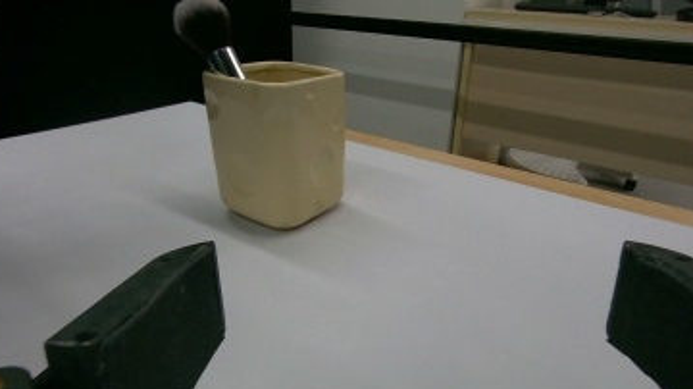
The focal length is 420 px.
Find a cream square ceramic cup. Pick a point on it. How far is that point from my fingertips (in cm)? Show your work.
Where the fingertips would meet: at (411, 255), depth ≈ 11.2 cm
Cream square ceramic cup: at (274, 143), depth ≈ 27.8 cm
Forward = object depth - fingertip depth = 27.8 - 11.2 = 16.6 cm
Right of the fingertips ≈ -7.8 cm
Down from the fingertips ≈ -6.5 cm
Total distance = sqrt(forward^2 + right^2 + down^2) = sqrt(16.6^2 + (-7.8)^2 + (-6.5)^2) = 19.5 cm
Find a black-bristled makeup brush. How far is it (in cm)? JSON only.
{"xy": [205, 31], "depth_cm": 28.1}
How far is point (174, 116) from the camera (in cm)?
58.6
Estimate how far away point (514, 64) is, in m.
1.360
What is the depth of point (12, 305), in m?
0.234
